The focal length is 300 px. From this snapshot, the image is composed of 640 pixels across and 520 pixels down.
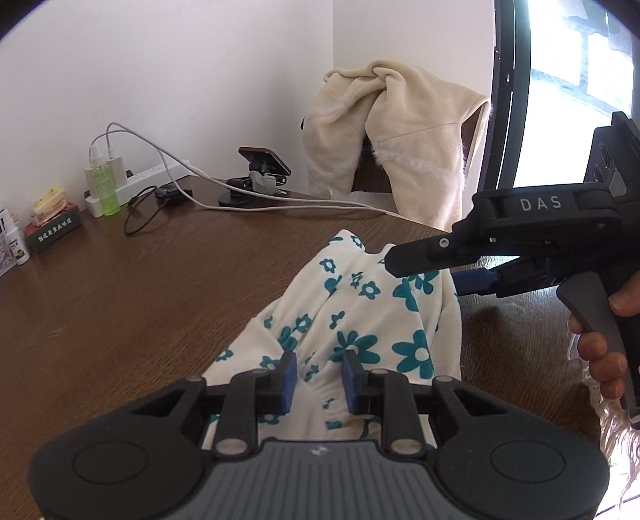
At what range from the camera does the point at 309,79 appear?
2.752 feet

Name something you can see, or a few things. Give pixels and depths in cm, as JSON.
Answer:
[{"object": "cream fleece jacket", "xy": [404, 136], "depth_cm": 55.7}, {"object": "green bottle", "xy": [105, 188], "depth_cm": 37.2}, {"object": "clamp stand", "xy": [260, 168], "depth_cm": 40.4}, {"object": "brown table", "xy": [120, 288], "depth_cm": 24.2}]

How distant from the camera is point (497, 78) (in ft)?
2.20

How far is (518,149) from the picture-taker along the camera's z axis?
783 mm

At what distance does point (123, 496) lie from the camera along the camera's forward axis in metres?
0.04

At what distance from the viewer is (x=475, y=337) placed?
19.7cm

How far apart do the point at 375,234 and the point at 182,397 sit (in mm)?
272

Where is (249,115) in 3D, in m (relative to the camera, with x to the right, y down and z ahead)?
(-0.197, -0.492, 0.718)

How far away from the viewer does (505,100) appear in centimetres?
70.5

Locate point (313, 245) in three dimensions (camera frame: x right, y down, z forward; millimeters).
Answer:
(-6, -43, 294)

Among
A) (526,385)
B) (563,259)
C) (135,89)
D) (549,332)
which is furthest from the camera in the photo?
(135,89)

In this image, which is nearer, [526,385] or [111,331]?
[526,385]

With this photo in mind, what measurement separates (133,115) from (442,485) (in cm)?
71.1

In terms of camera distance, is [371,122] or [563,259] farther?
[371,122]

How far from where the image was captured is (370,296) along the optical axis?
183mm

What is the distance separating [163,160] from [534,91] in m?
1.15

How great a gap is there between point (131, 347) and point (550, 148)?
4.014ft

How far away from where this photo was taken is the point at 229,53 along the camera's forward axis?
0.56 m
